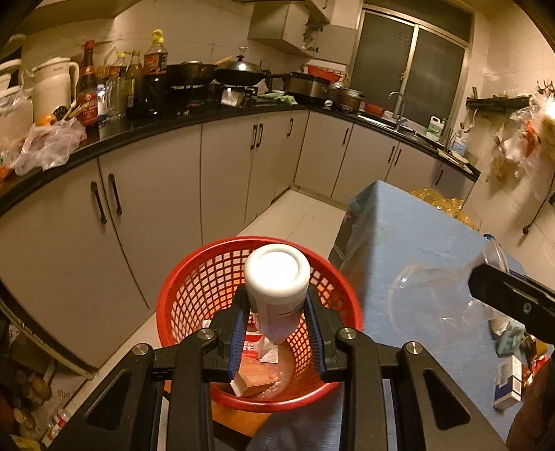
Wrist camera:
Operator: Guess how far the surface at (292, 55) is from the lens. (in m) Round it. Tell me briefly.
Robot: The camera is 1.8 m from the surface at (292, 55).
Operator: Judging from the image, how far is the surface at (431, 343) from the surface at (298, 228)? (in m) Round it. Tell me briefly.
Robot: Looks like 1.4 m.
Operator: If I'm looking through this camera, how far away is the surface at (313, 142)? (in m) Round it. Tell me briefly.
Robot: Approximately 1.7 m.
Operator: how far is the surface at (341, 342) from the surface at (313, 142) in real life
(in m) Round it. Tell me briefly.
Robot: roughly 1.8 m
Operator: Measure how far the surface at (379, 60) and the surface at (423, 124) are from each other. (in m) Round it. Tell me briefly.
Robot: They're about 0.8 m apart.
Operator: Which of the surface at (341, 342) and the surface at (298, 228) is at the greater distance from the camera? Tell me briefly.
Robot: The surface at (298, 228), by depth.
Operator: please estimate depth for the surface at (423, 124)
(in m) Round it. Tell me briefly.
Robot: I'd say 1.6 m.
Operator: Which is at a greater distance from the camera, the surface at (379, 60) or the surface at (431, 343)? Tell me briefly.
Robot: The farther one is the surface at (379, 60).
